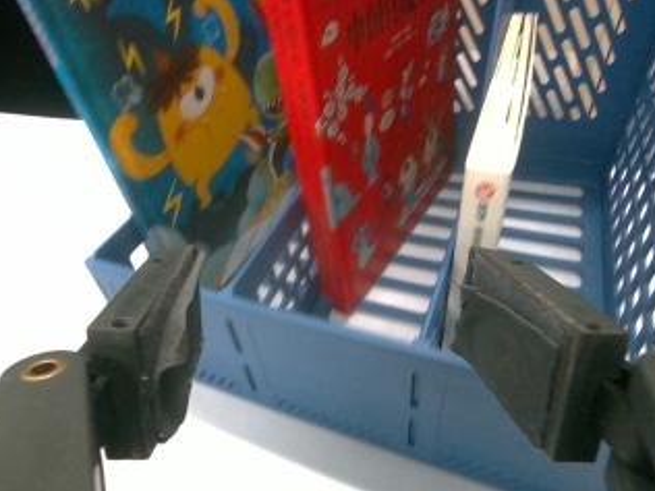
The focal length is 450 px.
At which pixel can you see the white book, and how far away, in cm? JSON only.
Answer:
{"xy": [494, 152], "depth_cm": 16.9}

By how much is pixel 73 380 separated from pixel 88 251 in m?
0.35

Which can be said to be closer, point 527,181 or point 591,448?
point 591,448

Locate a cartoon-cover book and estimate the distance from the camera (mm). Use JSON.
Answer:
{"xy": [183, 110], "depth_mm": 245}

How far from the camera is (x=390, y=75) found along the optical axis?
0.24 meters

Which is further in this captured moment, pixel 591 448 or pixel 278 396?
pixel 278 396

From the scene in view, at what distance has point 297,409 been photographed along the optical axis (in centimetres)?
23.5

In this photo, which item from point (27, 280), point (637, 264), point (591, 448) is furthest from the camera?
point (27, 280)

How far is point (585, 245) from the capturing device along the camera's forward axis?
1.024 ft

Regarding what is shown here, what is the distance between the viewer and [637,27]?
0.29 m

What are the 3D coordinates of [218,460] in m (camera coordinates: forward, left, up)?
(0.229, 0.057, -0.112)

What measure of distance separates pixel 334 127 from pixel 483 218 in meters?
0.08

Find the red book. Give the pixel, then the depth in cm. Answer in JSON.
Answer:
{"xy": [369, 131], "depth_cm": 24.1}

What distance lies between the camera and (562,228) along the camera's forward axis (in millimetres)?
327

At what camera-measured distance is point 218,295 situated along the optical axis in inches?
7.48

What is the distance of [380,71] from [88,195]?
1.083 ft

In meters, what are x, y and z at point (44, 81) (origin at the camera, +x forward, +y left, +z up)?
(1.381, 0.919, 0.534)

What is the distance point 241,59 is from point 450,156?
0.18 meters

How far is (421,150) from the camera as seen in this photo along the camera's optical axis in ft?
1.02

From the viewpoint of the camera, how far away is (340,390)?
0.20 m
